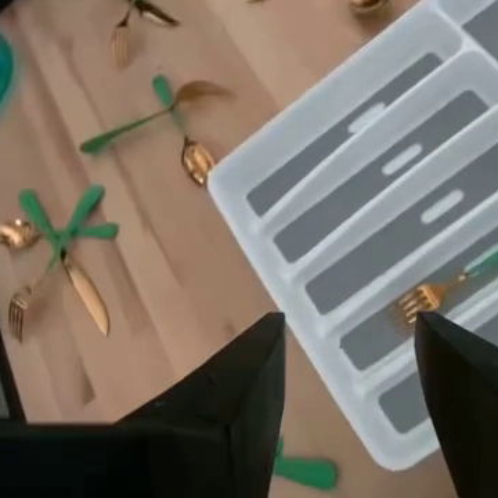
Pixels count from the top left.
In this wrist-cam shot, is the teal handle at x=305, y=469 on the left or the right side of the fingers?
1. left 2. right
1
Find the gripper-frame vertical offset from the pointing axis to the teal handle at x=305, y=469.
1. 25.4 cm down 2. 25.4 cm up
1
